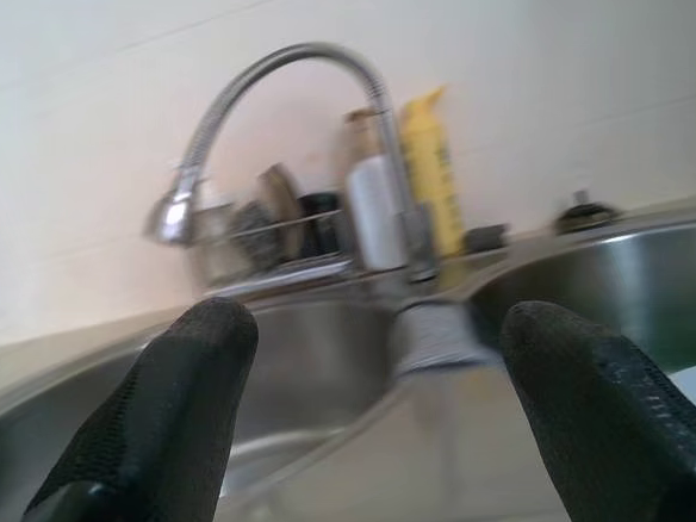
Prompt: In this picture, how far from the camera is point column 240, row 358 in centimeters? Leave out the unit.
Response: 9.2

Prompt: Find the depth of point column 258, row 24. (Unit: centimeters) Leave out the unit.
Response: 59.0

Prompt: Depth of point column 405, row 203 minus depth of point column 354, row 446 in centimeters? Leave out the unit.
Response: 26.7

